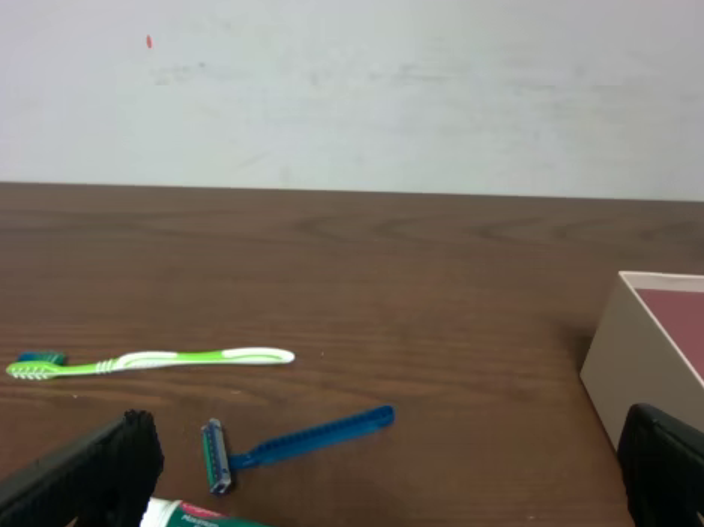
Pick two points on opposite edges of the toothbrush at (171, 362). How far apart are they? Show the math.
Actual span ≈ 19.2 cm
Edge pixels: (8, 366), (292, 360)
Apparent span = √((292 − 8)² + (366 − 360)²) = 284 px
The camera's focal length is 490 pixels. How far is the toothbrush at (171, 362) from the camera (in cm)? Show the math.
Distance from the camera = focal length × actual span / apparent span = 490 × 19.2 / 284 = 33.1 cm
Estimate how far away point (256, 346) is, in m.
0.365
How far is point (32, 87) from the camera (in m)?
0.535
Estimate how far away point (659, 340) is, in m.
0.254
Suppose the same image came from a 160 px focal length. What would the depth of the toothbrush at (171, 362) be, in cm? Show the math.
Distance from the camera = focal length × actual span / apparent span = 160 × 19.2 / 284 = 10.8 cm
